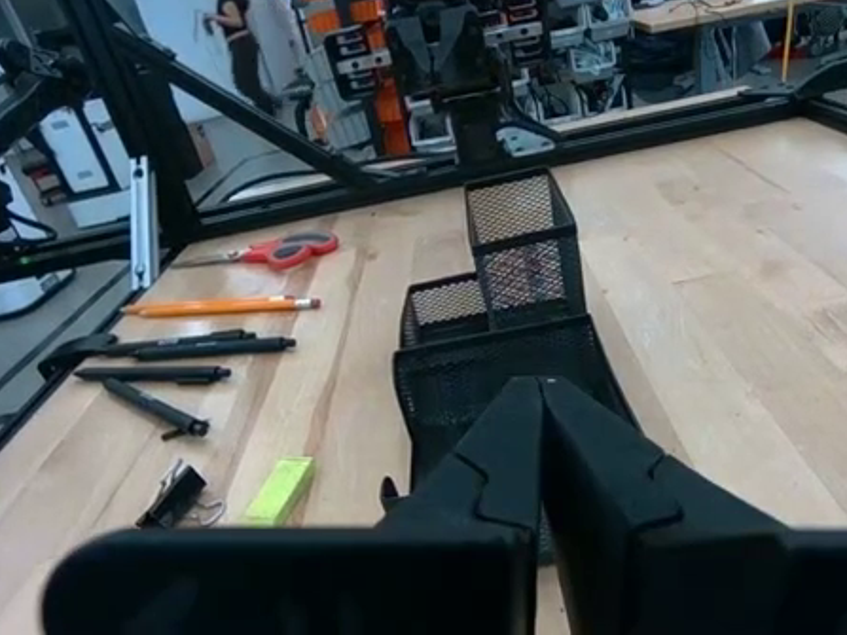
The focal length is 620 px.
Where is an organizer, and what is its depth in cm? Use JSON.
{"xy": [520, 217], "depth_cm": 34.2}
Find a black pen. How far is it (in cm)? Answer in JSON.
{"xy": [275, 344], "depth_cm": 44.3}
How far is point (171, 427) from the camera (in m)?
0.386
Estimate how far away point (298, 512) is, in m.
0.300
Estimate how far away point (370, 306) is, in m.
0.481
